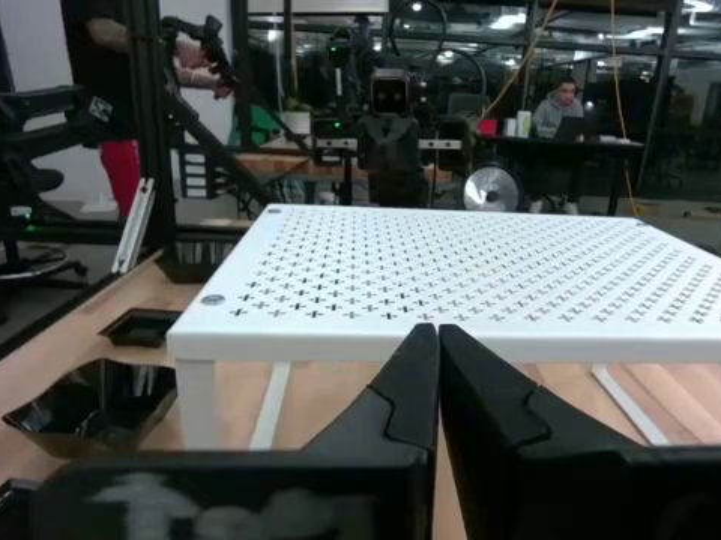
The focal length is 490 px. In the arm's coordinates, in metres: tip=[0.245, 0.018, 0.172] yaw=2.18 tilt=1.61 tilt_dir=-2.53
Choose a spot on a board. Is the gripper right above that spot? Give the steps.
Board: pixel (524, 278)
Spot straight below the gripper: (441, 487)
Error right in the picture ≈ 0.058 m
Error up in the picture ≈ 0.158 m
Picture right, in the arm's axes = (cos(yaw), sin(yaw)) = (cos(2.18), sin(2.18)) = (-0.572, 0.820)
Picture up, in the arm's axes = (-sin(yaw), cos(yaw)) = (-0.820, -0.572)
Move = error right · picture right + error up · picture up = 0.058 · (-0.572, 0.820) + 0.158 · (-0.820, -0.572) = (-0.163, -0.043) m
Target = tip + move = (0.245, 0.018) + (-0.163, -0.043) = (0.082, -0.025) m
Length of the move = √((-0.163)² + (-0.043)²) = 0.169 m
Lined up (within 0.02 m)? 0.169 ≥ 0.02, so no
